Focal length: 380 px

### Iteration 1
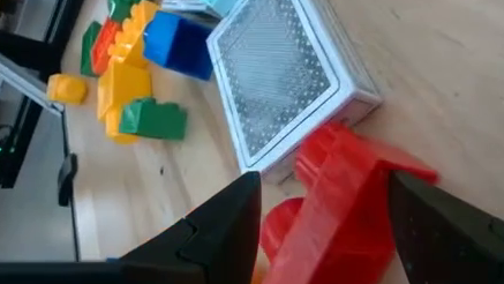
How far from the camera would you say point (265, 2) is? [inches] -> About 6.7 inches
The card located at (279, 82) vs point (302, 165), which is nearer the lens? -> Point (302, 165)
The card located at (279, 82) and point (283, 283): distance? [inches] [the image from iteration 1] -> About 3.1 inches

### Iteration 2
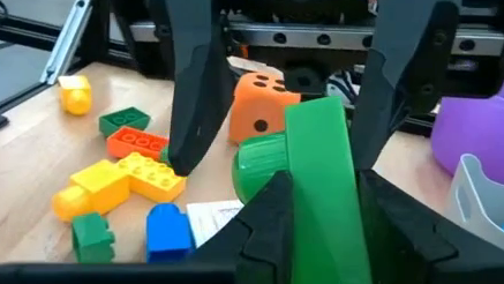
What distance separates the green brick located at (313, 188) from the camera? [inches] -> About 4.0 inches

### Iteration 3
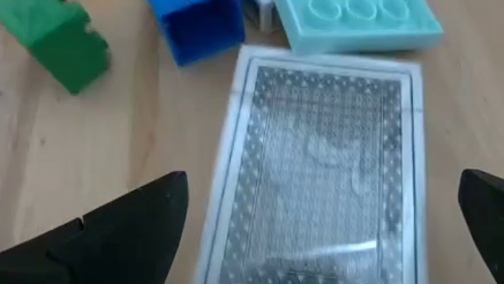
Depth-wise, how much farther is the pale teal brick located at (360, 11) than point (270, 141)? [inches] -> About 0.8 inches
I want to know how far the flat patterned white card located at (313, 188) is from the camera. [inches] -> About 4.6 inches
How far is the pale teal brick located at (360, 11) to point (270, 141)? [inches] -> About 2.7 inches
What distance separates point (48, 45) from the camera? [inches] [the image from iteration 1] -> About 22.5 inches
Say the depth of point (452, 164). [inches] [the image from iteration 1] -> About 4.4 inches

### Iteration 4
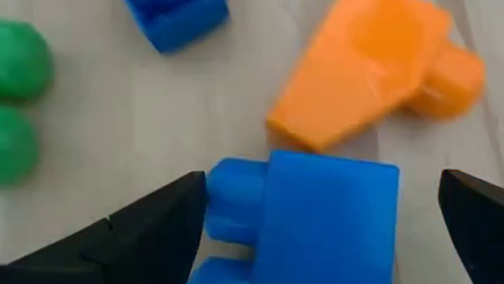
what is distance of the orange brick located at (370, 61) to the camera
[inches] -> About 4.5 inches
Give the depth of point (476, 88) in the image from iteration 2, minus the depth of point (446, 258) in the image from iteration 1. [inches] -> 3.6 inches
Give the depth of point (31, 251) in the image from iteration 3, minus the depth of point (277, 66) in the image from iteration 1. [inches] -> -3.7 inches

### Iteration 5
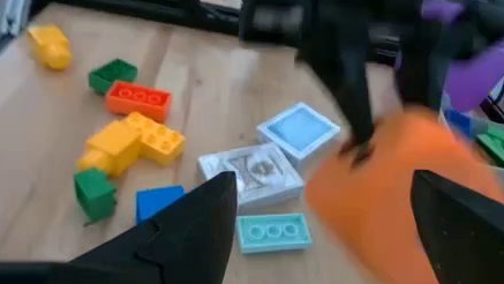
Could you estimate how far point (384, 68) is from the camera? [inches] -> About 25.5 inches
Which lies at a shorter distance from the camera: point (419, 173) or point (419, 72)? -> Point (419, 173)
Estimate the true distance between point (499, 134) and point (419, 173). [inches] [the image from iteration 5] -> About 17.3 inches
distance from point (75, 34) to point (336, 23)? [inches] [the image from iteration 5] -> About 17.4 inches

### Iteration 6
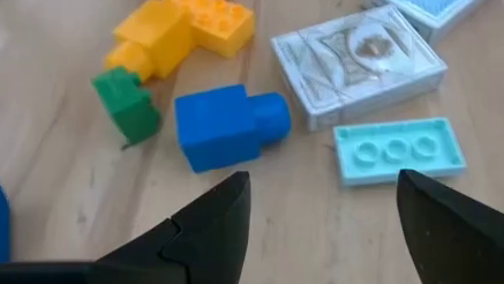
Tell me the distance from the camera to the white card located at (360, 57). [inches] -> About 8.7 inches
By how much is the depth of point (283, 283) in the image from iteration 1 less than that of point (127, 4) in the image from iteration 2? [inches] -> 2.4 inches
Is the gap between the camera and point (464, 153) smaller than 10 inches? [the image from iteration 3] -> Yes
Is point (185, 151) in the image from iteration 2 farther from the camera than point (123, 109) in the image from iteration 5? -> No
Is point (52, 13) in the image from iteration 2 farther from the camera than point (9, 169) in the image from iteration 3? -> Yes
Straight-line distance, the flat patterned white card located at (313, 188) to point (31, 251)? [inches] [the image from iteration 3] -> About 2.9 inches
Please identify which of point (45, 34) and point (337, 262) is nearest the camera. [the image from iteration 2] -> Point (337, 262)
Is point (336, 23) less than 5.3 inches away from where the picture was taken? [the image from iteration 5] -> No
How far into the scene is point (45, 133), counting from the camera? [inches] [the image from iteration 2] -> About 17.0 inches
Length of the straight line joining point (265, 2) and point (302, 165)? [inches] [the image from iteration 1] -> About 3.3 inches
